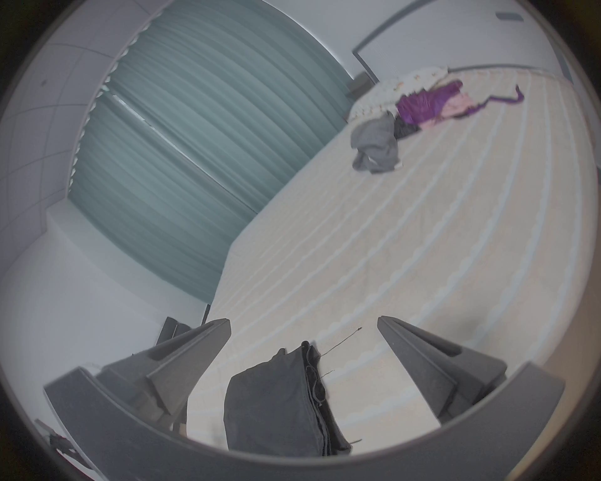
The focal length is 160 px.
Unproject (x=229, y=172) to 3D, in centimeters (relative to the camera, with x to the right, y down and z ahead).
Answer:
(-67.8, -65.8, 142.3)

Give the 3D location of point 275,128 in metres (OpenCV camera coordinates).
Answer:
(-0.229, -1.034, 1.306)

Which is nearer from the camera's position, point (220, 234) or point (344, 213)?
point (344, 213)

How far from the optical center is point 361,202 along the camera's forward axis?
0.430 meters

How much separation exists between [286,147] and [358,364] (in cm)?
163.7

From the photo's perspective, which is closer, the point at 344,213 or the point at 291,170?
the point at 344,213

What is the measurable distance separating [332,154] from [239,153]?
94.0cm

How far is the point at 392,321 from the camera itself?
0.078 metres

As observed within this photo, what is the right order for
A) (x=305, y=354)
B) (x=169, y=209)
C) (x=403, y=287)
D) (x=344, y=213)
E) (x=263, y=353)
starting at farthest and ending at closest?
1. (x=169, y=209)
2. (x=344, y=213)
3. (x=263, y=353)
4. (x=305, y=354)
5. (x=403, y=287)

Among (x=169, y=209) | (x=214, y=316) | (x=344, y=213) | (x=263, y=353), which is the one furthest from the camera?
(x=169, y=209)

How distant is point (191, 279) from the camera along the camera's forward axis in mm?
1955

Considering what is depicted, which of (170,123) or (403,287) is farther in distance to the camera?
(170,123)

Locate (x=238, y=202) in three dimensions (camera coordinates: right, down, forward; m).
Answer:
(-0.632, -0.395, 1.585)

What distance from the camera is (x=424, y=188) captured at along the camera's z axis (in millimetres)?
291

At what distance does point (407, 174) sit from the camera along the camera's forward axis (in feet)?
1.156

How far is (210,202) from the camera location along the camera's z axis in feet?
4.999

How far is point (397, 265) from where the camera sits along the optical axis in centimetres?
25.6

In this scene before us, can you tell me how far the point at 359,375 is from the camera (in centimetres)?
18.9

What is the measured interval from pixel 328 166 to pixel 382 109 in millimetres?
515

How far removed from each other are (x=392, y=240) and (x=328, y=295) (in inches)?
6.70

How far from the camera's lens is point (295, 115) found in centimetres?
128.1

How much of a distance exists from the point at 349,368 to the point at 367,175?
51.2cm

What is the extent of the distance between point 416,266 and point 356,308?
0.125 metres
